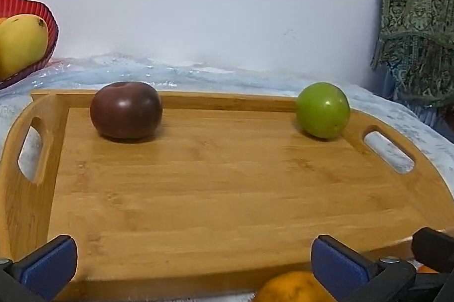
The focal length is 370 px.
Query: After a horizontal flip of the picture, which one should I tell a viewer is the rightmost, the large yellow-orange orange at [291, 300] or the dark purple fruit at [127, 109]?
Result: the dark purple fruit
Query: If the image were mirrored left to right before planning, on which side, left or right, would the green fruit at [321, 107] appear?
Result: left
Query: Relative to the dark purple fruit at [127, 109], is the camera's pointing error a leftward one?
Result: no
